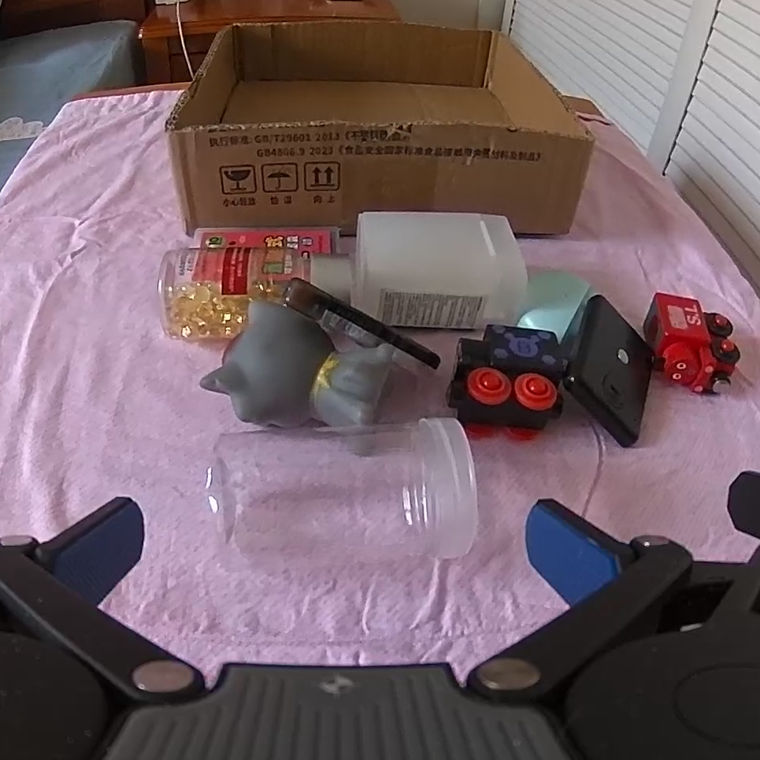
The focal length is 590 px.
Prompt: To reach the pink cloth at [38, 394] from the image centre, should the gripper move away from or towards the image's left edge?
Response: Towards.

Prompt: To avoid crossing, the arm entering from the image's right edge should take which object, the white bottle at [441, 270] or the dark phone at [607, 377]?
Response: The dark phone.

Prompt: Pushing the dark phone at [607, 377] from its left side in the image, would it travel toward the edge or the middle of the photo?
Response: The edge.

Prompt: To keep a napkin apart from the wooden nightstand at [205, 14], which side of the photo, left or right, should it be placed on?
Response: Right.

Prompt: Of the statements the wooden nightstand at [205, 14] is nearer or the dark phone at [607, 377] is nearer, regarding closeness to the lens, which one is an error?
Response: The wooden nightstand is nearer.

